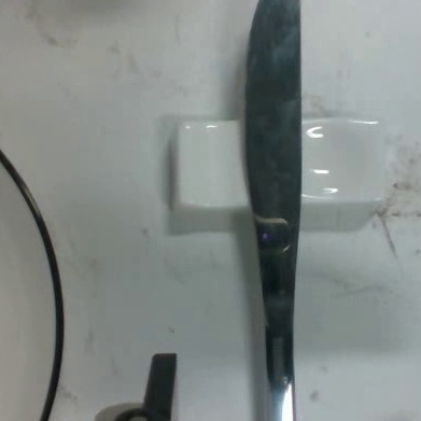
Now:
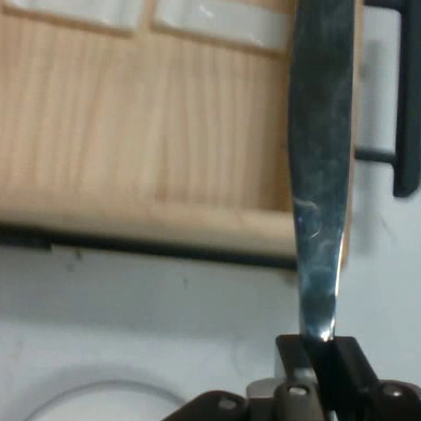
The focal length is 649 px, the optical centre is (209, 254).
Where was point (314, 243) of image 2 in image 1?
moved
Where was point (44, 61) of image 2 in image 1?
out of view
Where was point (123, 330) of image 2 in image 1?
out of view
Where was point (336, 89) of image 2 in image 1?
moved
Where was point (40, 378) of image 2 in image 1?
out of view
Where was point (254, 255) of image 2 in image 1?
out of view
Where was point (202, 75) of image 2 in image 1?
out of view
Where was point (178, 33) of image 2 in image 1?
out of view
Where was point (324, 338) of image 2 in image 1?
moved
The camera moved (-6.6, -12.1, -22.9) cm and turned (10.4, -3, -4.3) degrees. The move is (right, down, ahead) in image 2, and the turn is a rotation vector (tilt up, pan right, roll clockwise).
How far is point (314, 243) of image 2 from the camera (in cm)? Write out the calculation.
In image 1: it moved, so can't triangulate
Depth ≈ 17.4 cm
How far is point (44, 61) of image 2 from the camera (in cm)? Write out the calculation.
In image 1: out of view, so can't triangulate
Depth ≈ 53.7 cm
